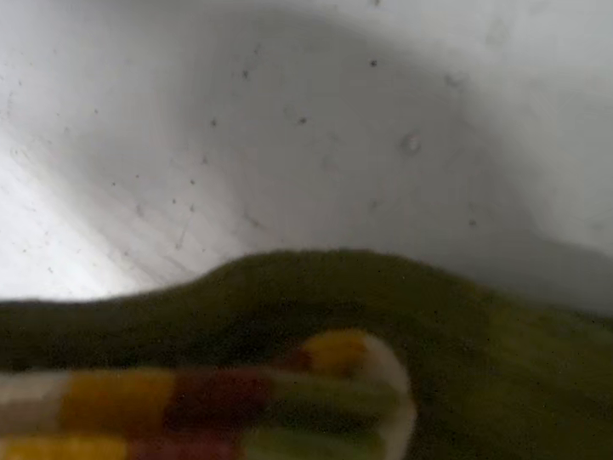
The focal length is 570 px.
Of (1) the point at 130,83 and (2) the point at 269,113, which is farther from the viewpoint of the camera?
(1) the point at 130,83

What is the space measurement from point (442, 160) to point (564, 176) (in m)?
0.018

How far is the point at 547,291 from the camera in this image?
0.079 meters

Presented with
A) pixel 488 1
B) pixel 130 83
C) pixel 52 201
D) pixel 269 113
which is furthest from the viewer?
pixel 52 201

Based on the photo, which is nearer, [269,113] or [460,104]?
[460,104]

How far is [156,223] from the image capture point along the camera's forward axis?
0.428 ft

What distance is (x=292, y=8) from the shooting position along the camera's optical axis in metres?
0.103

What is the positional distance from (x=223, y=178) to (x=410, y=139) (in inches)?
1.68

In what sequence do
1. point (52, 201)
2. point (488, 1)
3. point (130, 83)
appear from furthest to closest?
1. point (52, 201)
2. point (130, 83)
3. point (488, 1)

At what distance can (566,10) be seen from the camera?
7.4 cm

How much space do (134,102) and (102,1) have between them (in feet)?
0.087

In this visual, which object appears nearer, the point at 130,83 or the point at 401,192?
the point at 401,192

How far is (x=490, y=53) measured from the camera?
81 millimetres

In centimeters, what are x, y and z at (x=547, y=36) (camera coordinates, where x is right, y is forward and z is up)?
(3.2, 7.6, 2.4)

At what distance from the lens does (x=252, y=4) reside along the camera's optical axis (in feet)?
0.356

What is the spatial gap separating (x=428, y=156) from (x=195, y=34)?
59 millimetres

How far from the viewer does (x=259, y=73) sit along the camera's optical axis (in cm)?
10.9

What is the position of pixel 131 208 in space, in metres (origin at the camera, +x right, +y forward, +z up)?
(-0.041, 0.136, 0.005)

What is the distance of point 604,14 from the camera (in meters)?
0.072

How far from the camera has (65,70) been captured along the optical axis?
5.93 inches

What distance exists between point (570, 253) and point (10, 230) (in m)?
0.156

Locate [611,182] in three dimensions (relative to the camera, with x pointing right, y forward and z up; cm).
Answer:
(3.9, 7.3, 0.6)

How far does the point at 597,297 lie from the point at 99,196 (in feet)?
0.376
